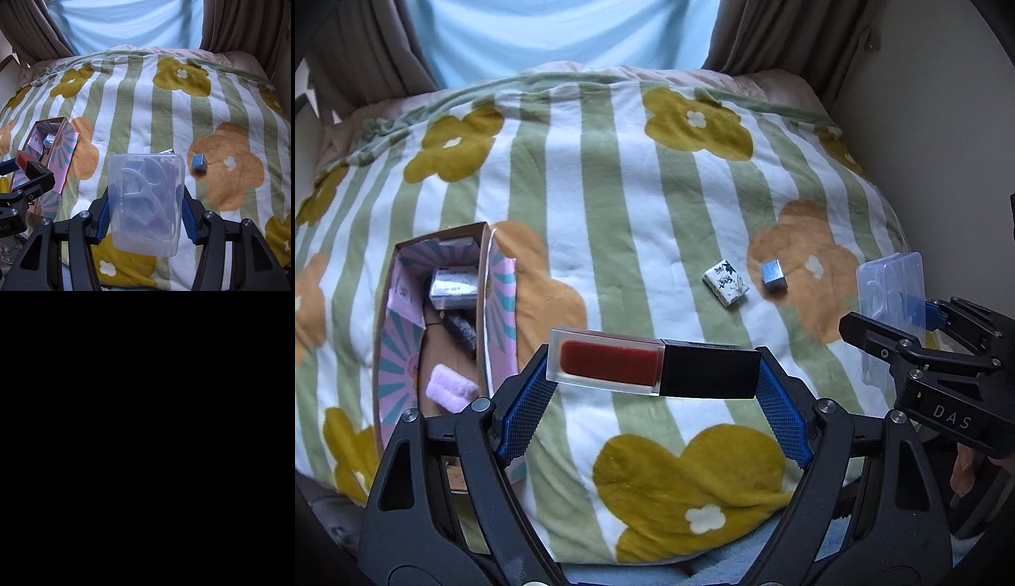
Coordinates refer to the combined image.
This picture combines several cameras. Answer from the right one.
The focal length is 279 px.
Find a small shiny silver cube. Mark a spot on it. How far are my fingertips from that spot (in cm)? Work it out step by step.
Where the fingertips would meet: at (655, 353), depth ≈ 13.1 cm
Small shiny silver cube: at (774, 278), depth ≈ 42.4 cm
Ahead = object depth − fingertip depth = 42.4 − 13.1 = 29.3 cm
Right of the fingertips ≈ 19.3 cm
Down from the fingertips ≈ -4.1 cm
Total distance = √(ahead² + right² + down²) = √(29.3² + 19.3² + (-4.1)²) = 35.3 cm
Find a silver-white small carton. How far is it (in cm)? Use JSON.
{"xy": [455, 287], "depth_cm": 32.1}
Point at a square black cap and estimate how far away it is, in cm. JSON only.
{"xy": [710, 370], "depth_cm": 10.4}
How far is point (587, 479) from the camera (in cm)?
27.2
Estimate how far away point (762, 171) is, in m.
0.509
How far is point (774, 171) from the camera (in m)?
0.511
